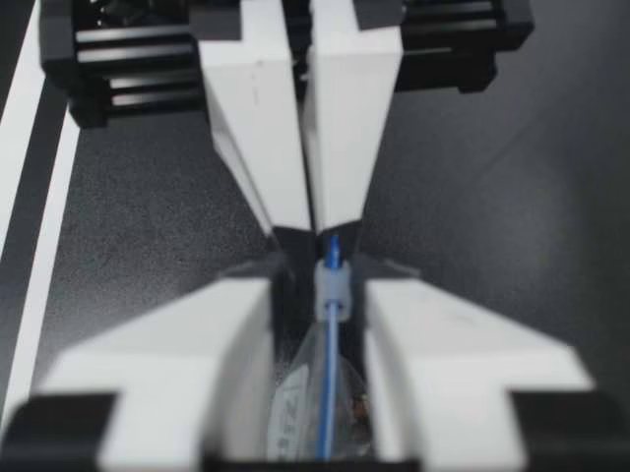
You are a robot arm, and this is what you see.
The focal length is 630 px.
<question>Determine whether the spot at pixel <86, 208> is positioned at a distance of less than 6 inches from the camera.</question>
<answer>No.</answer>
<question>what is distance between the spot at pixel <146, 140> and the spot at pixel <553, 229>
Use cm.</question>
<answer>Approx. 23.0 centimetres.</answer>
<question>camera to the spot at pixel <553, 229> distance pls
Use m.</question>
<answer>Approx. 0.335 metres.</answer>
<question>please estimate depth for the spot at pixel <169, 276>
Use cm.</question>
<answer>Approx. 31.1 centimetres.</answer>
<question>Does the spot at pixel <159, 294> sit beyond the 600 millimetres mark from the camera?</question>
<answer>No.</answer>
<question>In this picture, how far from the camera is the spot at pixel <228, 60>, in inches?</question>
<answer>Approx. 5.3 inches.</answer>
